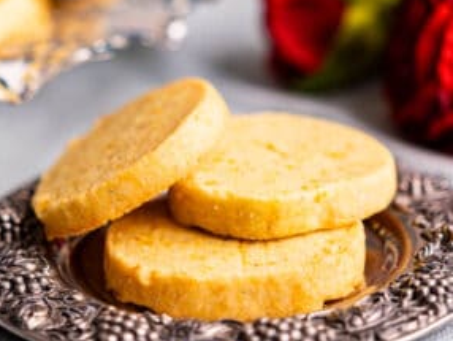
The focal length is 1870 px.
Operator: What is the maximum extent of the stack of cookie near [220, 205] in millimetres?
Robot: 66
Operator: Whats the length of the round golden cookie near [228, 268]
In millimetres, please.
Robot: 48
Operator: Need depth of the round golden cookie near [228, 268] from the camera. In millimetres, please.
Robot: 345
